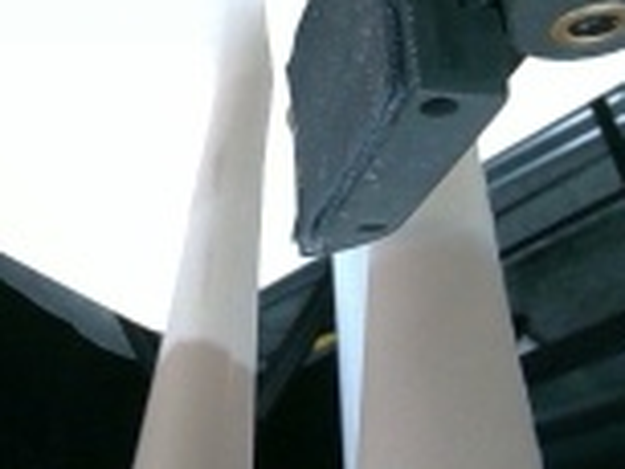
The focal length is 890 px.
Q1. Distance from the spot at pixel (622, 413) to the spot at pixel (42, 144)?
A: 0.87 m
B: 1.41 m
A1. A

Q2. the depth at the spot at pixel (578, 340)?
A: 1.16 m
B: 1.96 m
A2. A

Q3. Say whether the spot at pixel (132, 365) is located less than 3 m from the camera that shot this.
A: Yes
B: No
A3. A

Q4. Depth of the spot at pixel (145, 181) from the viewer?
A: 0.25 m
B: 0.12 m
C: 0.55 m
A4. C

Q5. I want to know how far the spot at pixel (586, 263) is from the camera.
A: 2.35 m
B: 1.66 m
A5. B

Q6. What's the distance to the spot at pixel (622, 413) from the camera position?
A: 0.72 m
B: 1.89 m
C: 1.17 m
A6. C

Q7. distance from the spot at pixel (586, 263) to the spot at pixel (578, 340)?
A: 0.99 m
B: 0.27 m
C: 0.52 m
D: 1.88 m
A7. C

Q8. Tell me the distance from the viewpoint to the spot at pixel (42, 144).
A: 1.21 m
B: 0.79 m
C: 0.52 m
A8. C

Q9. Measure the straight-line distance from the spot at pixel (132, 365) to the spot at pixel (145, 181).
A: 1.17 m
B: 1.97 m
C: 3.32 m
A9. A

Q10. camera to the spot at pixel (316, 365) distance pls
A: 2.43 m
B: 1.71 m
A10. B

